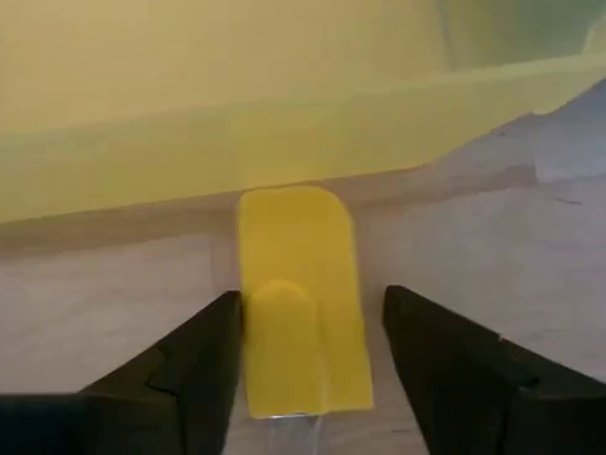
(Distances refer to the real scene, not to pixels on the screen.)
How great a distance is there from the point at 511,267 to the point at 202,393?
3.23 inches

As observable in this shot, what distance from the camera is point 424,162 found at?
0.356 ft

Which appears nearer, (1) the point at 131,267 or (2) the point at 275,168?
(2) the point at 275,168

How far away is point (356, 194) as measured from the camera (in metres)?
0.11

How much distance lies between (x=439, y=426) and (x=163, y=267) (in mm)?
79

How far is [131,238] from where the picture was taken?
0.12 metres

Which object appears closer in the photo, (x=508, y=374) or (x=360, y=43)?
(x=508, y=374)

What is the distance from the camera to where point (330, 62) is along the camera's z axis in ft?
0.38

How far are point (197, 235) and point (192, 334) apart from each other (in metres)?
0.04

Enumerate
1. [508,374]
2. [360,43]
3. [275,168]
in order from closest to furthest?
[508,374] → [275,168] → [360,43]

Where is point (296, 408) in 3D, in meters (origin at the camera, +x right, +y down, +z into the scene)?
(-0.002, 0.044, 0.099)

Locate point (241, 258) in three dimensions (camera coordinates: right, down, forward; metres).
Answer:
(-0.016, 0.008, 0.105)

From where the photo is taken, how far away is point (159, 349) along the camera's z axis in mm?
70

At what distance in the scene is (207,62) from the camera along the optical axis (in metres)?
0.12

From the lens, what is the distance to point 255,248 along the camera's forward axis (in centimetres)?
10.5

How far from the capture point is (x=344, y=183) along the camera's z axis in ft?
0.36

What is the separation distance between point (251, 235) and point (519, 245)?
6.8 centimetres
